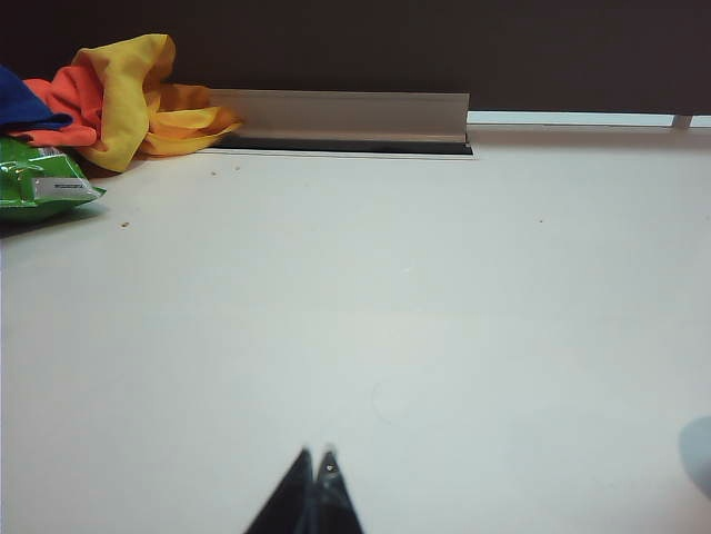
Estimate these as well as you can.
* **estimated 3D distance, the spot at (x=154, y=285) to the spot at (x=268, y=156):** 30.1 cm.
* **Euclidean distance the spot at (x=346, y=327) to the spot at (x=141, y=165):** 41.0 cm.
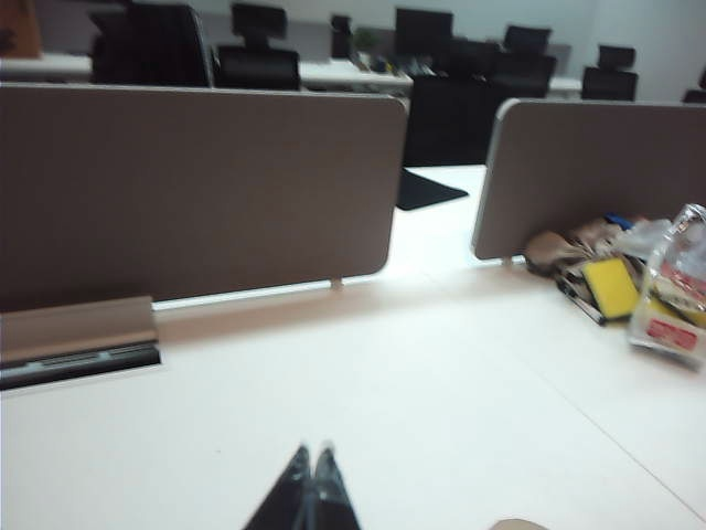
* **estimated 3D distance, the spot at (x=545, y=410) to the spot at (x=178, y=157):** 61.6 cm.
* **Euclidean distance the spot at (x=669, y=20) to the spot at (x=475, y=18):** 171.2 cm.
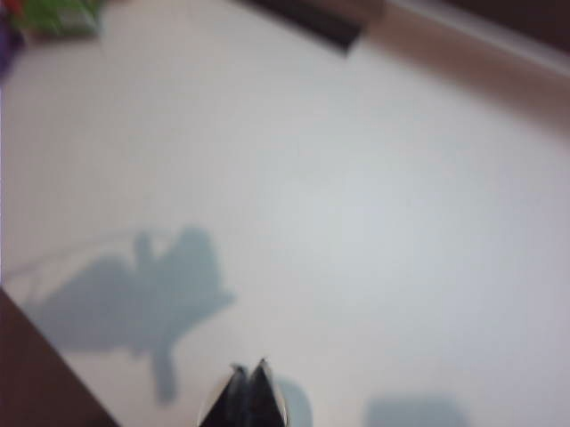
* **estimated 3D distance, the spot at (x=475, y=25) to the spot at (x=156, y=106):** 50.8 cm.
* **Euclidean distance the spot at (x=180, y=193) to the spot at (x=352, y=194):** 23.2 cm.
